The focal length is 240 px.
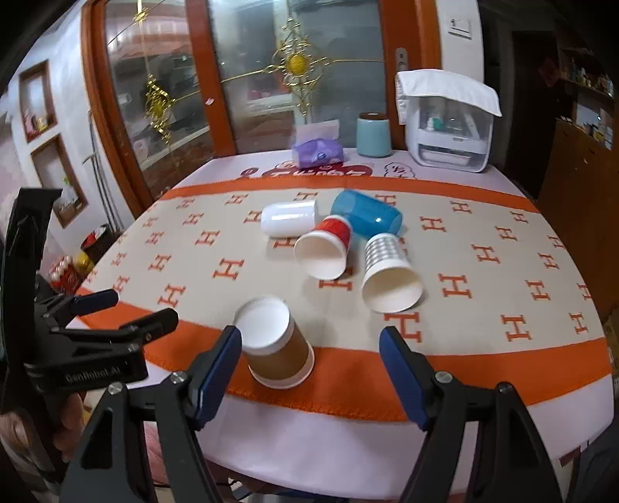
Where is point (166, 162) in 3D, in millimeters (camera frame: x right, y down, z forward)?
(-1009, -729, 1323)

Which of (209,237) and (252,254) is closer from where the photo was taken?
(252,254)

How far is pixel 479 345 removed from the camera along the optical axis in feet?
0.725

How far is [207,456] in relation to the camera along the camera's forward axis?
170 mm

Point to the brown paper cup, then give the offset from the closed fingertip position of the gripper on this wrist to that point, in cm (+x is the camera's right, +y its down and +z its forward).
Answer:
(277, 344), offset (-2.8, 2.6, 5.2)

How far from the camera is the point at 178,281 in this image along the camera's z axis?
360 millimetres

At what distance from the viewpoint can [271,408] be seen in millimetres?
210

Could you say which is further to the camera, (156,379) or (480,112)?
(480,112)

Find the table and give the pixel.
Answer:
[465, 454]

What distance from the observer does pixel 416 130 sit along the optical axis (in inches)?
20.65

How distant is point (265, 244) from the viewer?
1.310ft

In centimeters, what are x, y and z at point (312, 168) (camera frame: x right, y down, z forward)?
(0.5, -27.4, 62.6)

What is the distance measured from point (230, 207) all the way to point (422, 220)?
415 mm

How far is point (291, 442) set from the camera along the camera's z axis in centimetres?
18.3

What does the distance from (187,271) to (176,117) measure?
0.919 m

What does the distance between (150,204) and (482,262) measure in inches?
62.00

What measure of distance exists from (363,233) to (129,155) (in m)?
1.376

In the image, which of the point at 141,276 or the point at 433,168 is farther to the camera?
the point at 433,168

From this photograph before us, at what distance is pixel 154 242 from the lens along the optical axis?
0.461m

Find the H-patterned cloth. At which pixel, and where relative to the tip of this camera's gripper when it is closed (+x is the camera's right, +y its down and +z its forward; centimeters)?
(464, 372), offset (17.1, 8.1, 7.5)
